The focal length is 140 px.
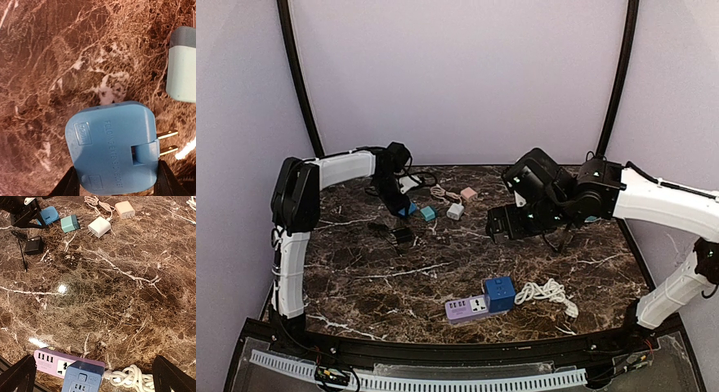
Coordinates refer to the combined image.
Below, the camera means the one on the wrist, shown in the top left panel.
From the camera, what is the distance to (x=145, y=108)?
75 millimetres

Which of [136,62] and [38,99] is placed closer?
[136,62]

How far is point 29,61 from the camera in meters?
0.124

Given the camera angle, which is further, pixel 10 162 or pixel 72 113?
pixel 10 162

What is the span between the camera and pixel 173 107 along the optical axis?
3.79 inches

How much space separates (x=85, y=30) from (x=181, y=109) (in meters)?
0.098

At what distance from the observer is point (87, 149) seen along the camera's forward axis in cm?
8.1

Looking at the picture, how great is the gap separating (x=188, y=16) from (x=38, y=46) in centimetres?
13.2

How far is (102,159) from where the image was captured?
3.17 inches

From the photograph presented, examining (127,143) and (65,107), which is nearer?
(127,143)

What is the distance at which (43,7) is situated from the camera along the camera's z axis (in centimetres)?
10.9

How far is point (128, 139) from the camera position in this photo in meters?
0.077

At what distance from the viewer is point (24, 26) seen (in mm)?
119

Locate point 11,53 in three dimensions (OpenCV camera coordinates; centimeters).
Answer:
(-9.7, -4.8, 13.0)

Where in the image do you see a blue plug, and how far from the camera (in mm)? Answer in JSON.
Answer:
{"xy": [113, 147], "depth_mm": 79}

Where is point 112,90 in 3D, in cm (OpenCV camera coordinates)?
(1.1, -0.6, 10.7)

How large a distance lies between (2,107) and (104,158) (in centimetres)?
14.5

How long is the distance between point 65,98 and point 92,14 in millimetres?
75
